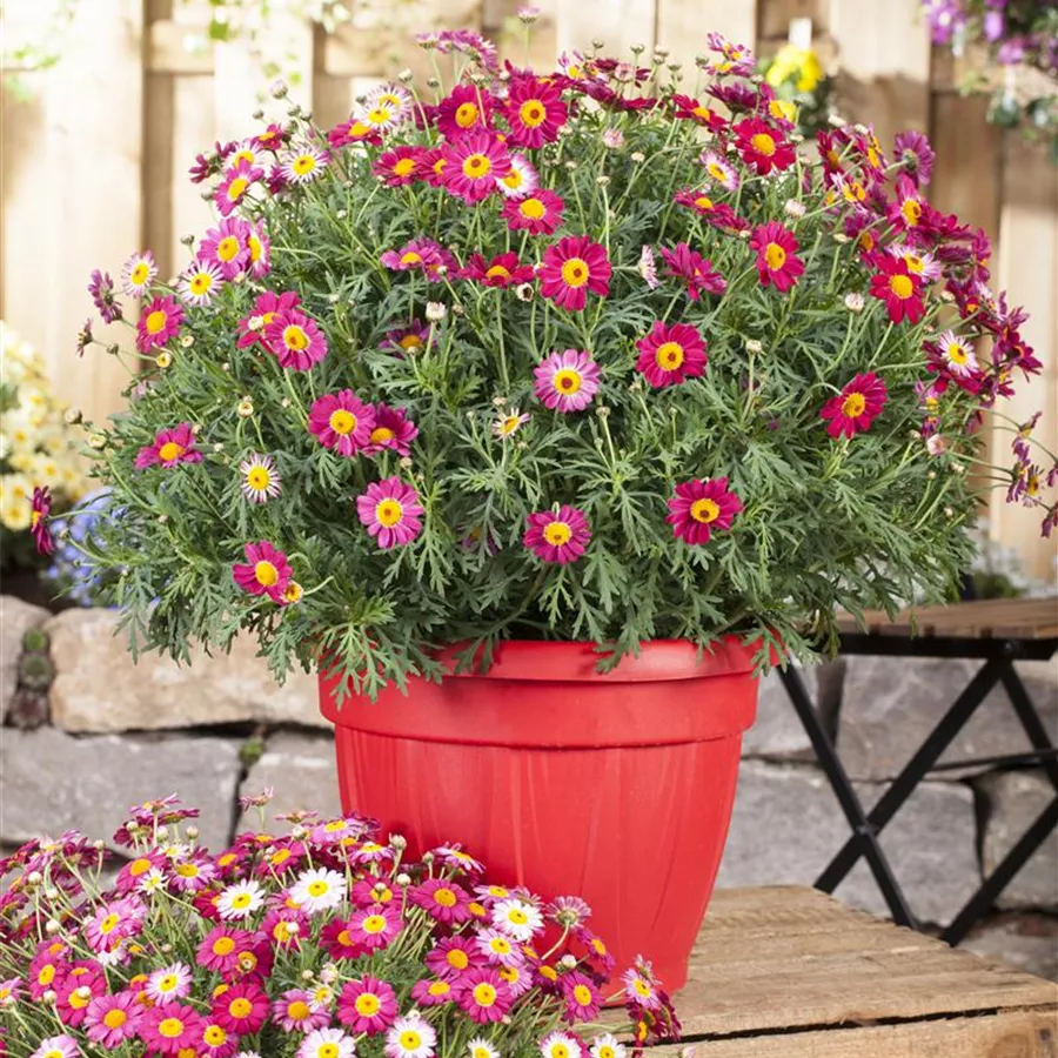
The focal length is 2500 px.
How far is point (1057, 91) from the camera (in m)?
3.427
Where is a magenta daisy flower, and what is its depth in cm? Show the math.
Location: (702, 509)
Endpoints: (673, 527), (731, 491)
Size in the image = √((731 - 673)² + (527 - 491)²) = 68 px
Physical size ≈ 4.5 cm
Depth = focal length · physical size / size in the image = 2500 · 4.5 / 68 = 165.4 cm
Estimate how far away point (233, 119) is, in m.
3.370
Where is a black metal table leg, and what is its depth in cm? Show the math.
Location: (848, 801)
Endpoints: (787, 669), (911, 928)
Size in the image = √((911 - 787)² + (928 - 669)²) = 287 px
Physical size ≈ 30.6 cm
Depth = focal length · physical size / size in the image = 2500 · 30.6 / 287 = 266.6 cm
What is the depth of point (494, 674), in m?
1.750
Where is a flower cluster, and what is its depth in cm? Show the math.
Location: (550, 372)
Endpoints: (99, 435), (1023, 315)
Size in the image = √((1023 - 99)² + (435 - 315)²) = 932 px
Physical size ≈ 64.9 cm
Depth = focal length · physical size / size in the image = 2500 · 64.9 / 932 = 174.1 cm
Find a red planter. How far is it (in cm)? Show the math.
Location: (567, 776)
Endpoints: (323, 712), (729, 808)
Size in the image = √((729 - 323)² + (808 - 712)²) = 417 px
Physical size ≈ 29.7 cm
Depth = focal length · physical size / size in the image = 2500 · 29.7 / 417 = 178.1 cm
